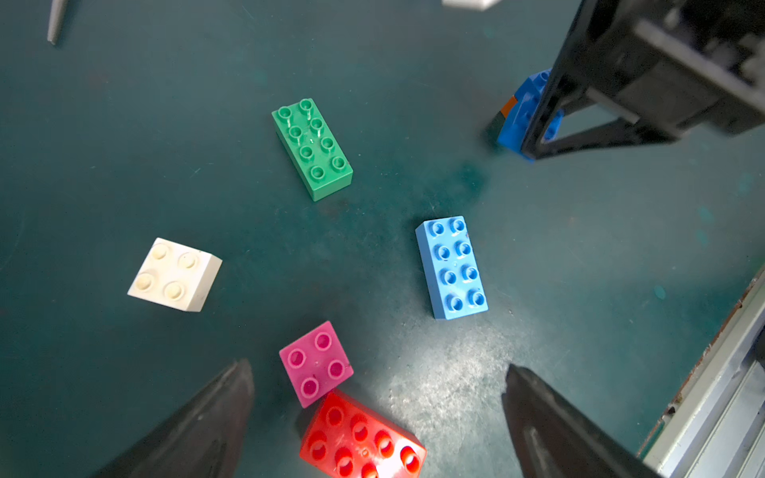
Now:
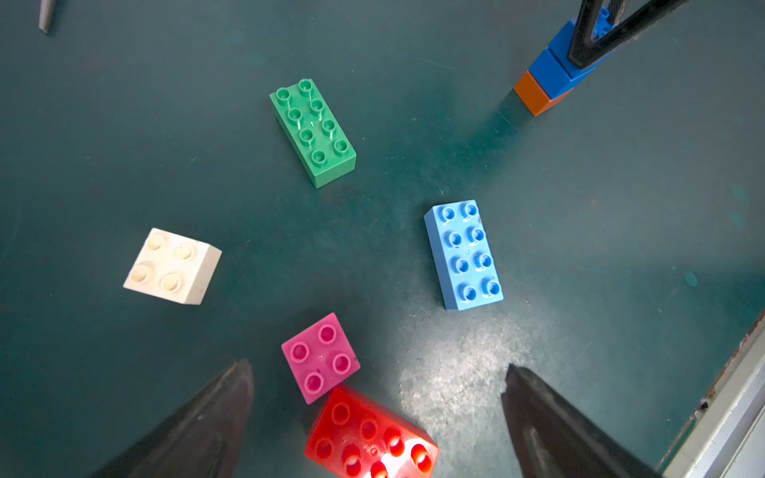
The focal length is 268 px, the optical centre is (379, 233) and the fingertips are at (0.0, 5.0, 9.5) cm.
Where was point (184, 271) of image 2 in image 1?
[187, 279]
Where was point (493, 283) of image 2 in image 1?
[478, 294]
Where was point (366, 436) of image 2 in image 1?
[358, 439]
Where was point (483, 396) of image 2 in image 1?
[468, 401]
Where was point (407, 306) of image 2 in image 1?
[398, 315]
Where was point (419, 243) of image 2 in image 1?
[410, 256]
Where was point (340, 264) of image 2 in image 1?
[336, 274]
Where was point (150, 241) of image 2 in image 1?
[155, 251]
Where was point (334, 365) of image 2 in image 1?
[329, 370]
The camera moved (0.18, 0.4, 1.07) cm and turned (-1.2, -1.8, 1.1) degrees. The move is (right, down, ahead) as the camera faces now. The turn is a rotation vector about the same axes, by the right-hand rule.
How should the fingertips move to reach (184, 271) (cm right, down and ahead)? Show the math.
In image 1: (187, 279)
Lens distortion: small
Corrected for the turn = (187, 279) rotated by (1.2, 1.8, -1.1) degrees = (201, 276)
Shift in x = 201 − 184 = 17 px
Pixels from centre = 201 − 379 = -178 px
Depth = (focal length × move right − pixels from centre × move ahead) / shift = (268 × 0.18 − (-178) × 1.07) / 17 = (48.24 − (-190.46)) / 17 = 238.7 / 17 = 14.0 cm
Right of the camera = (x − centre x) × depth / focal length = (184 − 379) × 14.0 / 268 = -10.2 cm
Down from the camera = (y − centre y) × depth / focal length = (271 − 233) × 14.0 / 268 = 2.0 cm
Offset = (right, down, depth) − fingertips = (-10.2, 2.0, 14.0) − (0.0, 5.0, 9.5) = (-10.2, -3.0, 4.5) cm
Between the fingers? no
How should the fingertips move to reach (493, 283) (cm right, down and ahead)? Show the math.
In image 1: (478, 294)
Lens distortion: small
Corrected for the turn = (478, 294) rotated by (1.2, 1.8, -1.1) degrees = (488, 287)
Shift in x = 488 − 493 = -5 px, too small to triangulate
Depth ≈ 16.2 cm
Right of the camera ≈ 6.9 cm
Down from the camera ≈ 2.8 cm
Offset = (right, down, depth) − fingertips = (6.9, 2.8, 16.2) − (0.0, 5.0, 9.5) = (6.9, -2.2, 6.7) cm
Between the fingers? no
